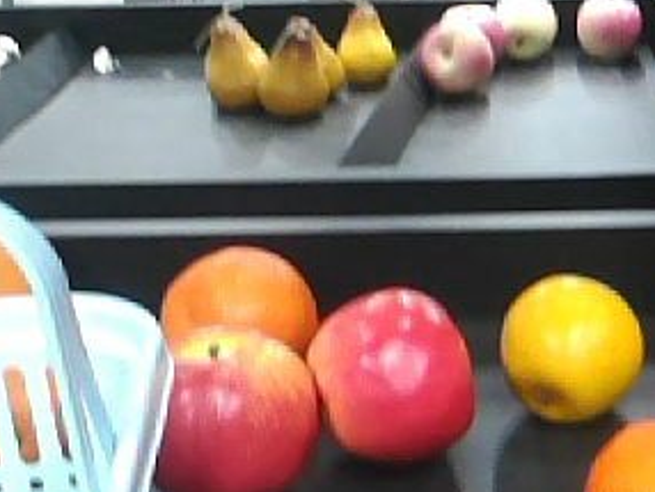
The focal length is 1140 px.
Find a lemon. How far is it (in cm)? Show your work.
Pixel: (573, 344)
Edges: (519, 295), (621, 397)
Size in the image = √((621 - 519)² + (397 - 295)²) = 144 px
Real size ≈ 8.3 cm
Depth = focal length × real size / size in the image = 1140 × 8.3 / 144 = 65.7 cm
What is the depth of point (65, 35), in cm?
145.7
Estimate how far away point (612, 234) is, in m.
0.77
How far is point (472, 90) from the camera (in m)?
1.30
